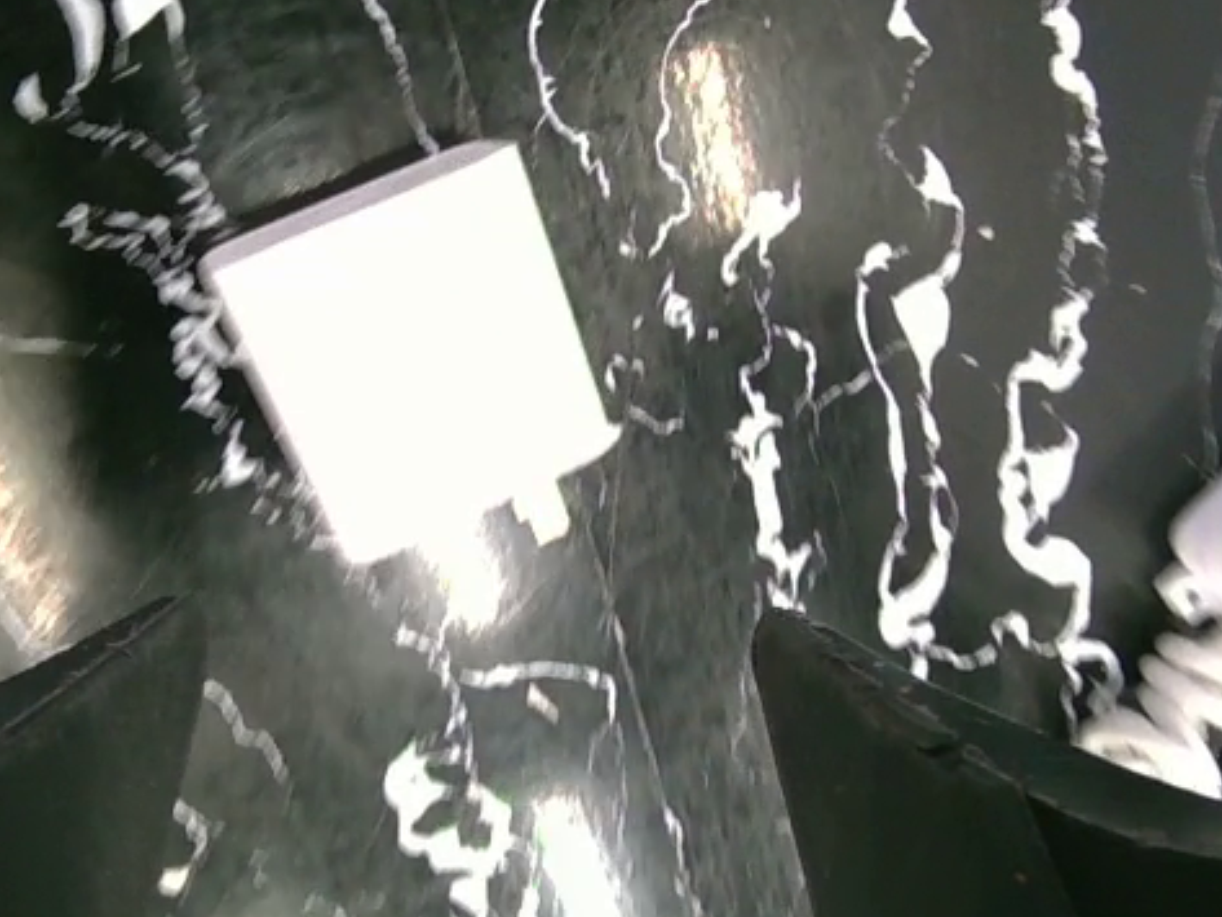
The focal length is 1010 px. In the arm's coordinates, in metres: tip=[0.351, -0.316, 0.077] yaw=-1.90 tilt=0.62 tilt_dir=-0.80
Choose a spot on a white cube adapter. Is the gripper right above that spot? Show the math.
White cube adapter: pixel (409, 342)
Spot straight below the gripper: (425, 556)
Gap right in the image ≈ -0.002 m
Gap up in the image ≈ 0.038 m
Image right, in the arm's axes = (cos(yaw), sin(yaw)) = (cos(-1.90), sin(-1.90)) = (-0.323, -0.946)
Image up, in the arm's axes = (-sin(yaw), cos(yaw)) = (0.946, -0.323)
Move = gap right × image right + gap up × image up = -0.002 × (-0.323, -0.946) + 0.038 × (0.946, -0.323) = (0.037, -0.010) m
New position = tip + move = (0.351, -0.316) + (0.037, -0.010) = (0.388, -0.326) m
Distance to move = √(0.037² + (-0.010)²) = 0.038 m
Lined up (within 0.02 m)? 0.038 ≥ 0.02, so no
